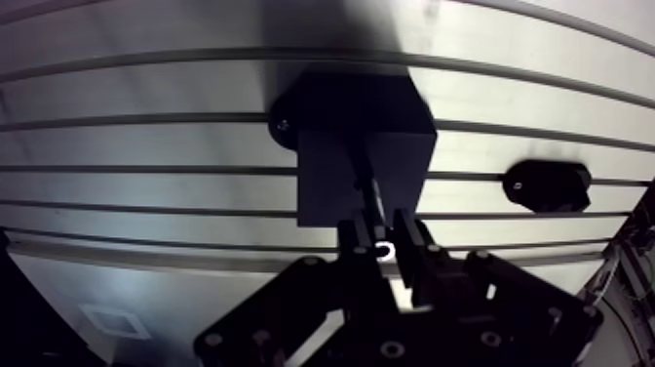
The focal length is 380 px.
Query: Looking at this photo, what's the depth of the point at (221,23)? Give it in inches. Number only.
Result: 8.4
Query: Can you see whether the black block located at (366,143) or the holder located at (546,185) is farther from the camera?
Result: holder
Query: Of the point at (214,81) and the point at (130,208), which is a longer way from the camera?
Result: point at (130,208)
